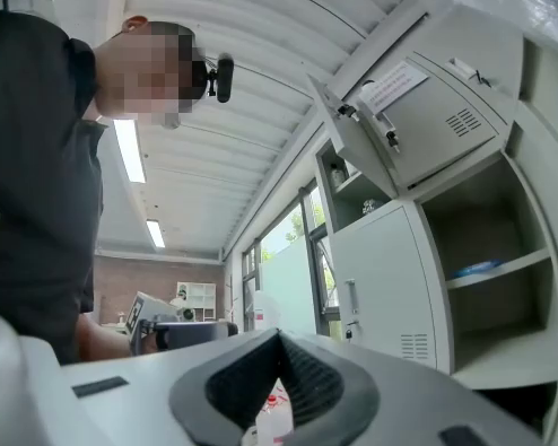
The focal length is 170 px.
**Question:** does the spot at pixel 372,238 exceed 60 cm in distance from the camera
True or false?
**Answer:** False

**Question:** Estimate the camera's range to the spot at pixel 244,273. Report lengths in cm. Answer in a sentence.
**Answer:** In camera coordinates, the spot at pixel 244,273 has a depth of 394.6 cm.

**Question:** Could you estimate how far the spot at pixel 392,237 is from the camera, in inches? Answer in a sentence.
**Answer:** The spot at pixel 392,237 appears at a camera distance of 15.7 in.

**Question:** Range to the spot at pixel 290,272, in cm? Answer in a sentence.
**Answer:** In this image, the depth of the spot at pixel 290,272 is roughly 221.1 cm.

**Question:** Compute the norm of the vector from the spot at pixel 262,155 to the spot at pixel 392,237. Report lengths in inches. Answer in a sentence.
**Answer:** The distance of the spot at pixel 262,155 from the spot at pixel 392,237 is about 78.2 in.

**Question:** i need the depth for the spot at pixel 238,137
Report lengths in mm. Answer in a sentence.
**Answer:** Relative to the camera, the spot at pixel 238,137 sits at a depth of 1847 mm.

